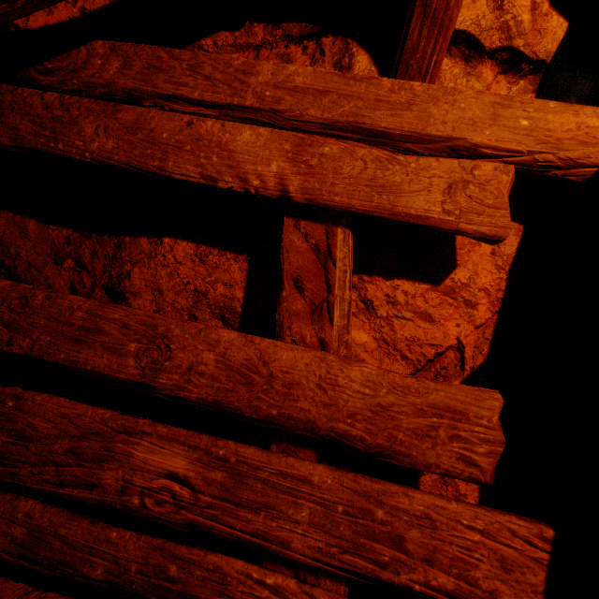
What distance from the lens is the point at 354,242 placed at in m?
1.21

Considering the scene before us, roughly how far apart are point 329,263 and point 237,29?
136 cm

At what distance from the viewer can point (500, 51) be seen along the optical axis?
122cm

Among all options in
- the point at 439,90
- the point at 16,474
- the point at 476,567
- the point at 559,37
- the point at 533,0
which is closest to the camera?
the point at 476,567

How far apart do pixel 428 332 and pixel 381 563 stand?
2.41 feet

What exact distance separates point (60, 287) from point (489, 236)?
71.0 inches

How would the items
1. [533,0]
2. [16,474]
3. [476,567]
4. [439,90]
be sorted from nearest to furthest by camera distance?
1. [476,567]
2. [16,474]
3. [439,90]
4. [533,0]

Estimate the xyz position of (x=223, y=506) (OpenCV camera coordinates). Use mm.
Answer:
(-208, 566, 818)

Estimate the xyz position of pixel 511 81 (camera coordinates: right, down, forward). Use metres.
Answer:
(0.90, -0.92, 1.27)

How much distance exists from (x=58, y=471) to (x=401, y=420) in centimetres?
98

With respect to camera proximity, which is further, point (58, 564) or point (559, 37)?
point (559, 37)

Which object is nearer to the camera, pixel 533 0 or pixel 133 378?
pixel 133 378

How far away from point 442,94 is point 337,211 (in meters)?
0.55

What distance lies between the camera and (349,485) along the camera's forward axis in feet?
2.67

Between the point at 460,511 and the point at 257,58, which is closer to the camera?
the point at 460,511

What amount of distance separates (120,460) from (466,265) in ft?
4.37

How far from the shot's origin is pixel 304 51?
1345 millimetres

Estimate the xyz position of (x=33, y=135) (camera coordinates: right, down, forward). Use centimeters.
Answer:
(-95, -58, 106)

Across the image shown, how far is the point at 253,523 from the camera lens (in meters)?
0.81

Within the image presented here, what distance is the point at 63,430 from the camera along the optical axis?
0.87m

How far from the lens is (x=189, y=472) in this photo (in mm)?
838

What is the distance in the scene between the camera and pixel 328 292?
995 millimetres

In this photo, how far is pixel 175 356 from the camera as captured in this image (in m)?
0.89
